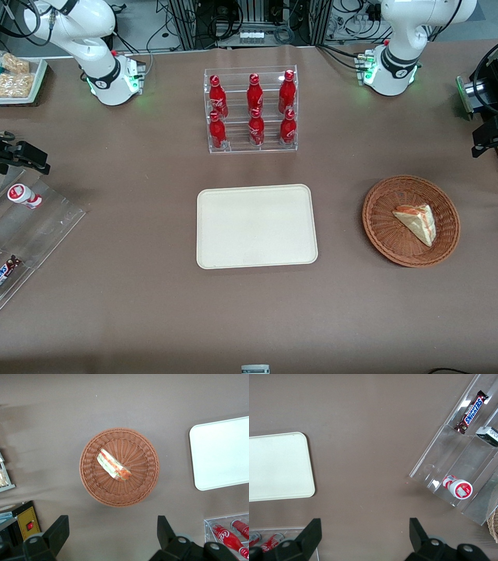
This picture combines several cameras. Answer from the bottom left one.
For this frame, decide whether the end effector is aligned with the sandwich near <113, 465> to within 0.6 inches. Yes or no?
No
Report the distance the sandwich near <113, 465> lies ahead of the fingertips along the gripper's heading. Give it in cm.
34.3 centimeters
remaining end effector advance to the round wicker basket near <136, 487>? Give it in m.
0.429 meters
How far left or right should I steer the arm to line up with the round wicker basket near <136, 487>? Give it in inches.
2.3 inches to the right
